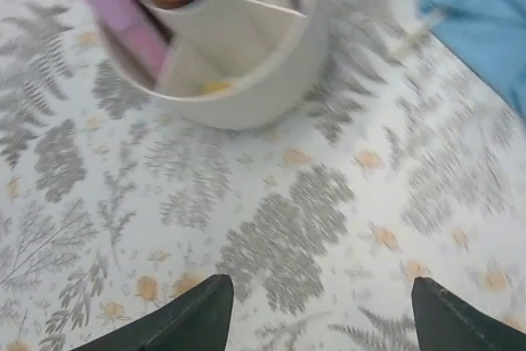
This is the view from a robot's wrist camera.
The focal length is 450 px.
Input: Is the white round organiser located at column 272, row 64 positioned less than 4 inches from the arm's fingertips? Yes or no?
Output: no
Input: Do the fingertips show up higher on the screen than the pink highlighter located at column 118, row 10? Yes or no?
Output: no
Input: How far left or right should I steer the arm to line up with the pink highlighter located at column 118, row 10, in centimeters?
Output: left 13.0
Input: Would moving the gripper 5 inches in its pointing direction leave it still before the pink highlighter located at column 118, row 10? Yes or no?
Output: yes
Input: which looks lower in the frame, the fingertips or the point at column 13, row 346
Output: the point at column 13, row 346
